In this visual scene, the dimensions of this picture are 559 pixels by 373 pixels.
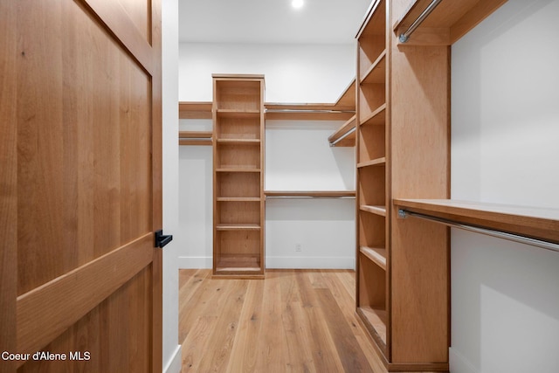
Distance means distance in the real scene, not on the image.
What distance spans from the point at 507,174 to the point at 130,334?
1.62 m

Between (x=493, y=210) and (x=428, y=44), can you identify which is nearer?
(x=493, y=210)

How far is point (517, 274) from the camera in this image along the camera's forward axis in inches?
44.1

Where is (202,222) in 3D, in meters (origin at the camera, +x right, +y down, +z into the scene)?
(-1.00, 0.46, 3.39)

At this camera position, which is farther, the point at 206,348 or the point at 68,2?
the point at 206,348

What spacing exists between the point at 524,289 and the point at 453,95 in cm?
103

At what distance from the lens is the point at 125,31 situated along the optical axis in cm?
78

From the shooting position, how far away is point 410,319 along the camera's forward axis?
1.51m

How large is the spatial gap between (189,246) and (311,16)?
3.05 meters

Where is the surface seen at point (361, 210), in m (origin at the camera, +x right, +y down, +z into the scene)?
(0.66, 0.19, 2.13)

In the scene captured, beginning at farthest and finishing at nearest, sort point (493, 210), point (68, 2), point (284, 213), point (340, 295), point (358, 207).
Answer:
1. point (284, 213)
2. point (340, 295)
3. point (358, 207)
4. point (493, 210)
5. point (68, 2)

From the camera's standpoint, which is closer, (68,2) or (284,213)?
(68,2)

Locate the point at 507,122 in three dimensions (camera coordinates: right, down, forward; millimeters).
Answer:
(1012, -284, 1171)

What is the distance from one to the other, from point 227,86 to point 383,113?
6.74 ft

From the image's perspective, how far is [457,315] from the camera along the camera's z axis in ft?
4.81

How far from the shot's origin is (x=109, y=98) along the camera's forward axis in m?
0.73

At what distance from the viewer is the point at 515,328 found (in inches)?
44.6

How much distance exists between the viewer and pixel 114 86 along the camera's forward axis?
2.47 ft

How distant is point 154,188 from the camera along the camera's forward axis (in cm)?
102

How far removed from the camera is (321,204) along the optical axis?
3.38 meters

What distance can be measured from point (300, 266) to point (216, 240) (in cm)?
113

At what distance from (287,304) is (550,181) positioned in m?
1.99

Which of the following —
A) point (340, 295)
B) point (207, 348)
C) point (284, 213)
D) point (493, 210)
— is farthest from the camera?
point (284, 213)
